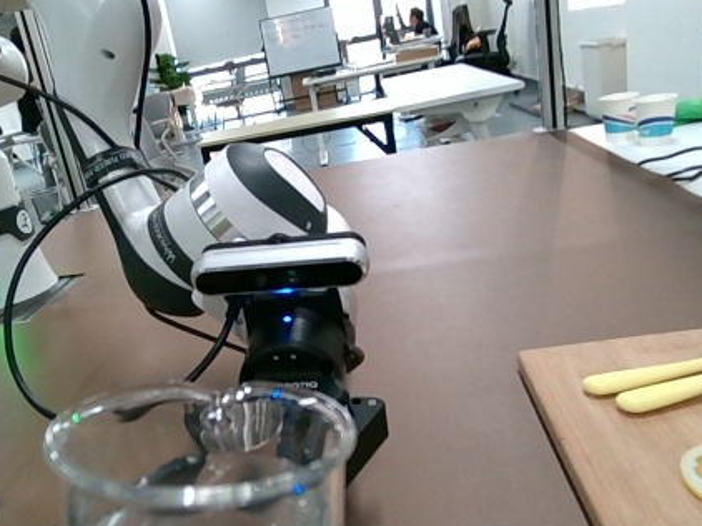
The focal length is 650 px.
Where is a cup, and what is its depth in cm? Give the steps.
Position in the image: (205, 496)
Edge pixels: (68, 521), (342, 524)
Apparent size = sqrt((342 - 68)^2 + (524 - 521)^2) = 274 px
Real size ≈ 4.9 cm
Distance from the camera = focal length * real size / apparent size = 650 * 4.9 / 274 = 11.6 cm
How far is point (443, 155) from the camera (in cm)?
141.8
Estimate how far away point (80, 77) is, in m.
0.485
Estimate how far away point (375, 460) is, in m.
0.469
